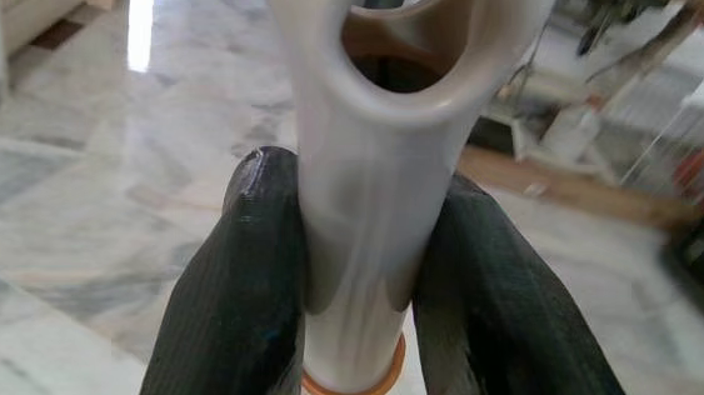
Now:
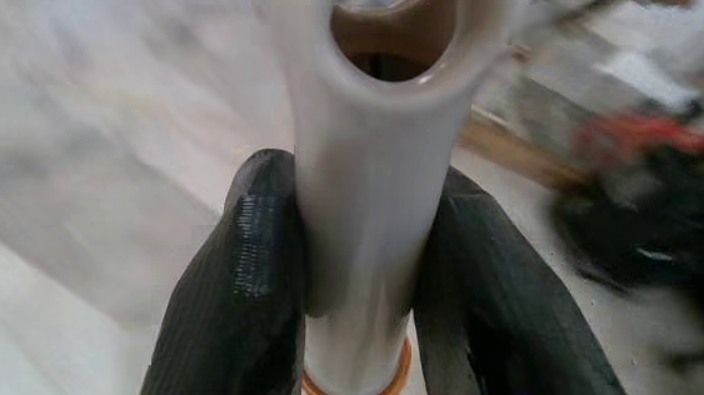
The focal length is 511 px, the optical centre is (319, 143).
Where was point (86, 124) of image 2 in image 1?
[189, 230]
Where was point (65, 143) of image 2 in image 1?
[173, 250]
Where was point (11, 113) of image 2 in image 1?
[126, 229]
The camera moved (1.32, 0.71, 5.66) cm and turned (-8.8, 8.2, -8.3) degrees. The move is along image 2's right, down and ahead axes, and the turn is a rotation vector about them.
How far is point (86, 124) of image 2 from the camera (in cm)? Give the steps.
In image 1: (189, 230)
Lens distortion: small
Without the rotation = (189, 230) rotated by (8.8, -8.2, 8.3) degrees = (104, 127)
Shift in x = 104 - 86 = 18 px
Pixels from centre = 104 - 319 = -215 px
Depth = (focal length * move right - pixels from centre * move ahead) / shift = (511 * 1.32 - (-215) * 5.66) / 18 = (674.52 - (-1216.9)) / 18 = 1891.42 / 18 = 105.1 cm
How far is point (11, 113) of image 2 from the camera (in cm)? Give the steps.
In image 1: (126, 229)
Lens distortion: small
Without the rotation = (126, 229) rotated by (8.8, -8.2, 8.3) degrees = (34, 117)
Shift in x = 34 - 11 = 23 px
Pixels from centre = 34 - 319 = -285 px
Depth = (focal length * move right - pixels from centre * move ahead) / shift = (511 * 1.32 - (-285) * 5.66) / 23 = (674.52 - (-1613.1)) / 23 = 2287.62 / 23 = 99.5 cm
